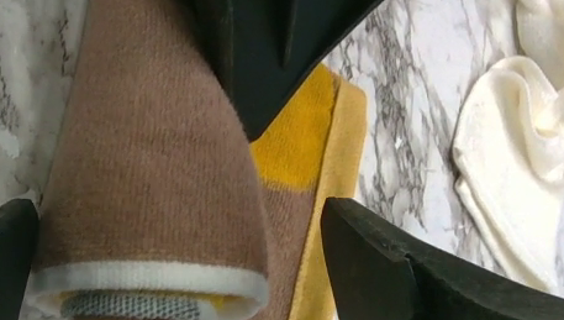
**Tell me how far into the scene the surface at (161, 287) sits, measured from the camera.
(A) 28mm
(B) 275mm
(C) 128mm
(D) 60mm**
C

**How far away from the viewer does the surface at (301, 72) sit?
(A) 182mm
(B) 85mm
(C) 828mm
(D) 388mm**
A

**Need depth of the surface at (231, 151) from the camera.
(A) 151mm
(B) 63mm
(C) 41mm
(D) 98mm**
A

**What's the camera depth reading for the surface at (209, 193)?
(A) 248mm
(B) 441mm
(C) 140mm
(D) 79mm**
C

